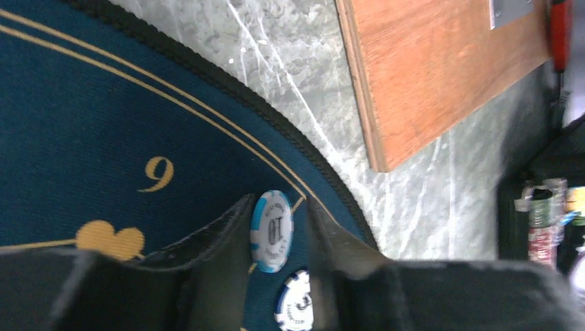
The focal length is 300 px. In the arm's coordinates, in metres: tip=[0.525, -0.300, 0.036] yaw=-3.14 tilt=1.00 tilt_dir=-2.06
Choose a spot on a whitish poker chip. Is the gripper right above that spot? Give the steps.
Whitish poker chip: at (273, 224)
Where the gripper would land: (276, 201)
Gap right in the image ≈ -0.004 m
Gap up in the image ≈ -0.010 m
Image right, in the arm's axes = (cos(yaw), sin(yaw)) = (cos(-3.14), sin(-3.14)) = (-1.000, -0.002)
Image up, in the arm's axes = (-sin(yaw), cos(yaw)) = (0.002, -1.000)
Move = gap right × image right + gap up × image up = -0.004 × (-1.000, -0.002) + (-0.010) × (0.002, -1.000) = (0.004, 0.010) m
Goal = tip + move = (0.525, -0.300) + (0.004, 0.010) = (0.529, -0.290) m
Distance to move = √(0.004² + 0.010²) = 0.011 m
Lined up (within 0.02 m)? 0.011 < 0.02, so yes
